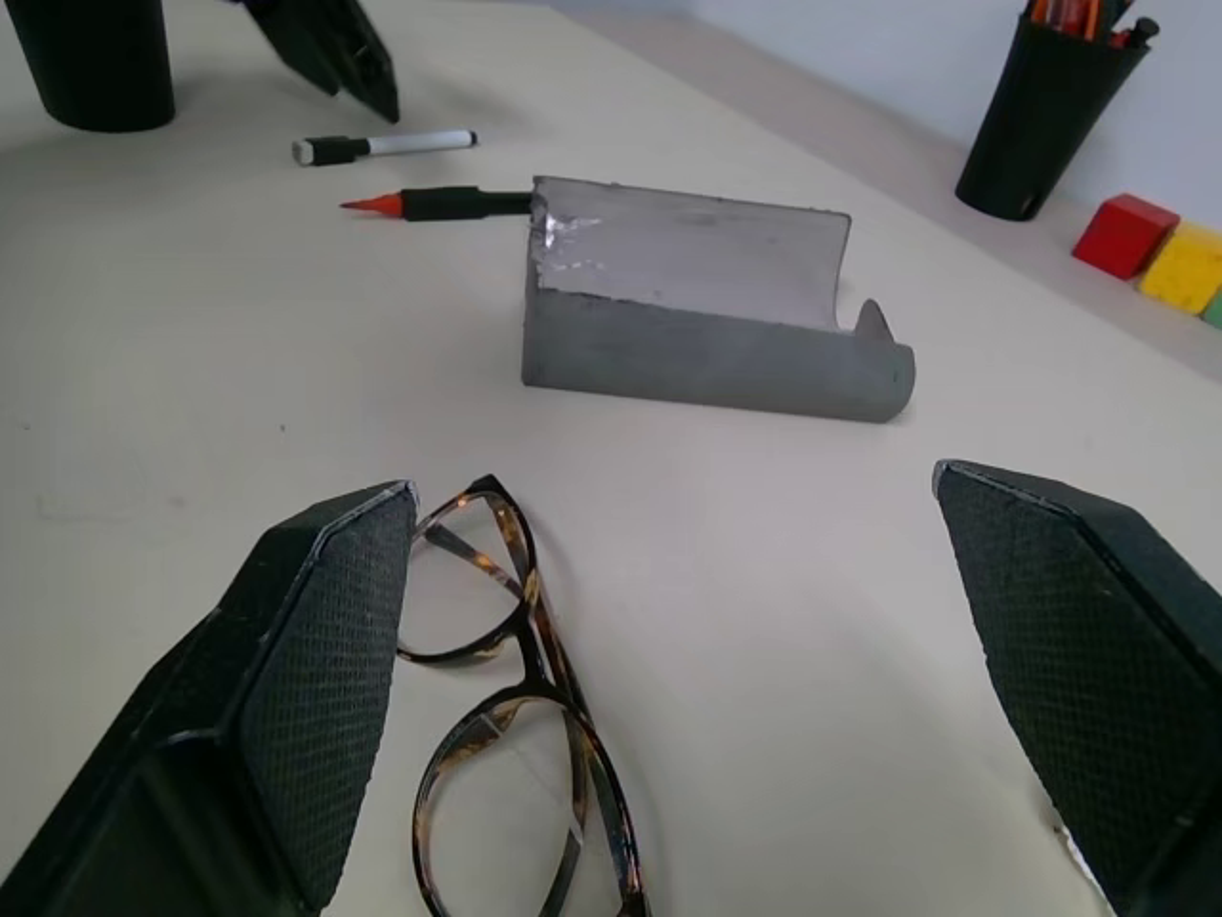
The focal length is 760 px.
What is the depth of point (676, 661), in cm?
21.0
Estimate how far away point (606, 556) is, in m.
0.234
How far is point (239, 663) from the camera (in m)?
0.061
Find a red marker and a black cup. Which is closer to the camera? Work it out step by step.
Red marker: pixel (461, 201), depth ≈ 38.1 cm
Black cup: pixel (1024, 115), depth ≈ 48.5 cm
Compare the depths: 38.1 < 48.5
Answer: red marker
